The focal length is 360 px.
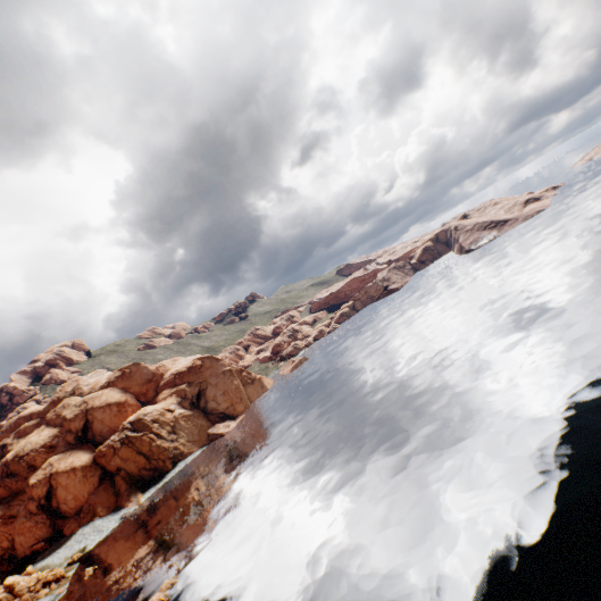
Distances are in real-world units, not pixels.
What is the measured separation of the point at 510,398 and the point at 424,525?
16.9m

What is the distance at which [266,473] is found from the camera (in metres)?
54.2

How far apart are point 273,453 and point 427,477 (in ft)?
108

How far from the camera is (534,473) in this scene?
26.5 meters

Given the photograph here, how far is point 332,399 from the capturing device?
6792 centimetres

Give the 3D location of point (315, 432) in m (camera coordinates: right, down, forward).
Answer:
(2.45, 21.84, 58.07)

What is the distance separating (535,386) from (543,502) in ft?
50.0

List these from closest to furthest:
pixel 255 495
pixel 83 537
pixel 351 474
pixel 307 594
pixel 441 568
pixel 441 568 → pixel 307 594 → pixel 351 474 → pixel 255 495 → pixel 83 537

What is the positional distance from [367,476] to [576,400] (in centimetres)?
2138

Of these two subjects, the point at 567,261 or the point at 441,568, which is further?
the point at 567,261

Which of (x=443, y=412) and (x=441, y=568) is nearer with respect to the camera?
(x=441, y=568)

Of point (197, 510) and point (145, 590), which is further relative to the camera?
point (197, 510)

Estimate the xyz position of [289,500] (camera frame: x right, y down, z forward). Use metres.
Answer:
(-1.38, 24.76, 43.16)

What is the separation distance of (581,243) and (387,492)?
6363cm

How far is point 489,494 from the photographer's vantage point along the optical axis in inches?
1065

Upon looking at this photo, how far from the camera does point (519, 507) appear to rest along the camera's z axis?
966 inches

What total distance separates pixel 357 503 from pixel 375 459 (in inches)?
258

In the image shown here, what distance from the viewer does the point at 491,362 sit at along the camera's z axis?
151 ft

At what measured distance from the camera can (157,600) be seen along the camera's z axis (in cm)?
3809

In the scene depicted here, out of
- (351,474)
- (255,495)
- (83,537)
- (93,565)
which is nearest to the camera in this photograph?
(351,474)

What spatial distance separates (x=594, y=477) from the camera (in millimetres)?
23393

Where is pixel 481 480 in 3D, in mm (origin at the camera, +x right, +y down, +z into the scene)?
(15024, 15047, 28881)

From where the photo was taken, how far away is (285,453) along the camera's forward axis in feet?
186
